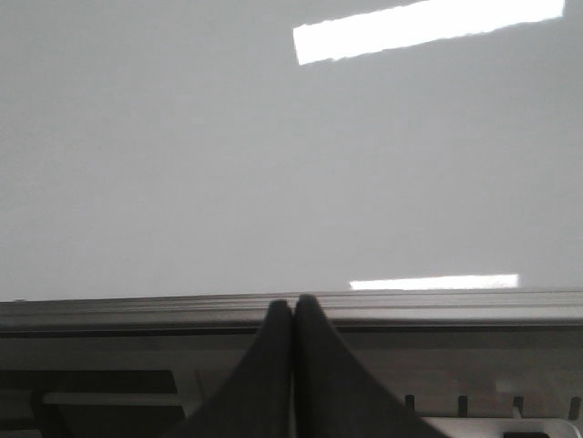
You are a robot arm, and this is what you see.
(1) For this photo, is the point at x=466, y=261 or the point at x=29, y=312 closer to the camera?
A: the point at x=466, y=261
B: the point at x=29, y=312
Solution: A
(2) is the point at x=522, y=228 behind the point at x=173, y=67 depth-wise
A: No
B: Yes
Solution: A
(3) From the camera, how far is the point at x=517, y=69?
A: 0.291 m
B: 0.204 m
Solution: A
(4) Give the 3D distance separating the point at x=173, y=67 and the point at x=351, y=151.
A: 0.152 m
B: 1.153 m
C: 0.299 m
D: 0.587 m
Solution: A
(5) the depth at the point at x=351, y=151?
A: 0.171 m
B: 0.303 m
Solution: B
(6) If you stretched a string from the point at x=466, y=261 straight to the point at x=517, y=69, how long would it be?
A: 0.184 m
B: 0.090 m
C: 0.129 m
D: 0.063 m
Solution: C
